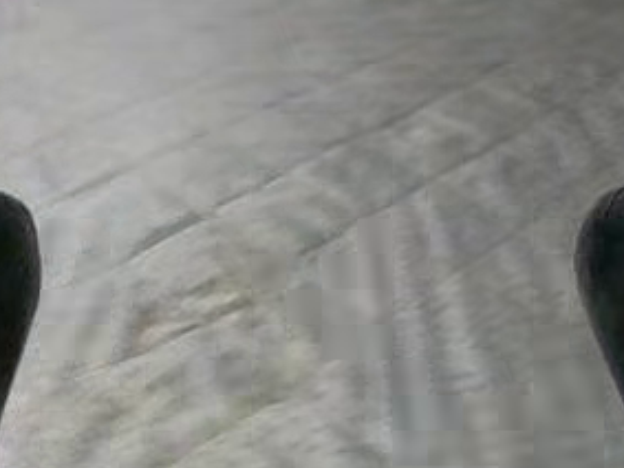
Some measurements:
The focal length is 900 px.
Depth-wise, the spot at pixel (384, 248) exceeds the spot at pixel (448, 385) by 4 inches.
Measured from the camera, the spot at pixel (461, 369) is 24 inches away.
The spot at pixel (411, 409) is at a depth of 23 inches.
